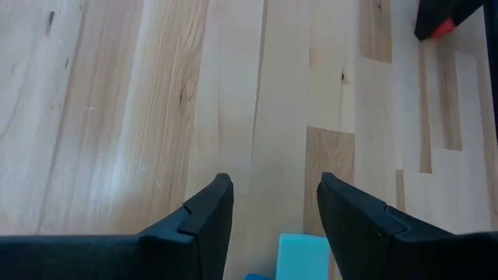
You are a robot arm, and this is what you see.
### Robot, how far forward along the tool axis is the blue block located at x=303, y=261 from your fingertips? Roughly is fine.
around 3 centimetres

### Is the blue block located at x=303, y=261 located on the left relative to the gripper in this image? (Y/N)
N

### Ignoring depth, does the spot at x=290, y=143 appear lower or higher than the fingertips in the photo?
higher

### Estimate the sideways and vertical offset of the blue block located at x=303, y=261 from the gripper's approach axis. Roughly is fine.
right by 2 centimetres, then down by 7 centimetres

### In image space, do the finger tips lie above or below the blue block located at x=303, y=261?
above

